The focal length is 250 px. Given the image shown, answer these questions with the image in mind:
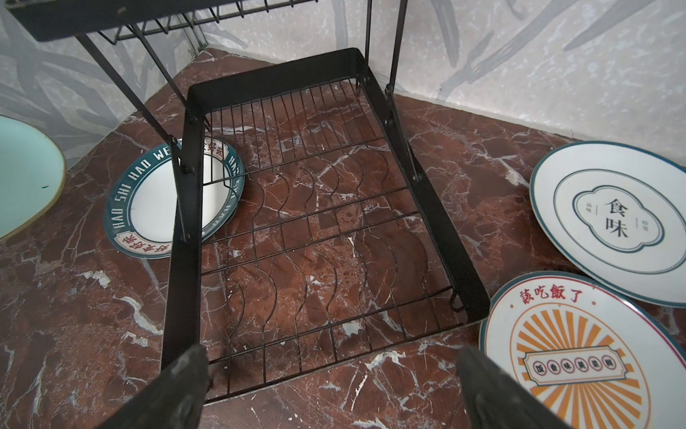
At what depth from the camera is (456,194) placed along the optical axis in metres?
0.35

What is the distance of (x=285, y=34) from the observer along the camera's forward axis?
0.51 metres

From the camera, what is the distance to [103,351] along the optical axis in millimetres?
280

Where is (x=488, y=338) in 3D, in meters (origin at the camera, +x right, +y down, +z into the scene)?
(0.145, 0.115, 0.259)

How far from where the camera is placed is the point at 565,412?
0.24 m

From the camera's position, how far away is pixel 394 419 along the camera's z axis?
0.801 feet

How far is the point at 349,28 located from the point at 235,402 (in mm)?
541

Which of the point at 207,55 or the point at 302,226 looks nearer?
the point at 302,226

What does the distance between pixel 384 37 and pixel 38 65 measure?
0.59 m

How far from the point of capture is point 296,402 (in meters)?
0.25

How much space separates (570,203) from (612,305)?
0.12m

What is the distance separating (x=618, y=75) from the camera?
0.35 metres

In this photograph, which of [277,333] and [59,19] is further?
[277,333]

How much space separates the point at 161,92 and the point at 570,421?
76.2 centimetres

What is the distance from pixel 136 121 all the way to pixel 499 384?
63.2 cm

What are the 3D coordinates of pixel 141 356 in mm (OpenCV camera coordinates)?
(-231, 151, 276)

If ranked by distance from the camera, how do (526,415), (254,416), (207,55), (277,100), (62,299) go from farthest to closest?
1. (207,55)
2. (277,100)
3. (62,299)
4. (254,416)
5. (526,415)

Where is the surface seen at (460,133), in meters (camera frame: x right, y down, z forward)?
(0.186, -0.120, 0.407)

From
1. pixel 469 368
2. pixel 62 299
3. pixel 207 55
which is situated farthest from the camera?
pixel 207 55

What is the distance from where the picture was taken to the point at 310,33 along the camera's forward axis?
1.587ft

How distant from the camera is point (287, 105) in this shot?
46.1 centimetres

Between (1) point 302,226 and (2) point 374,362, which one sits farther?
(1) point 302,226

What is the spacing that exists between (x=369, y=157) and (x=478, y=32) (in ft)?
0.75
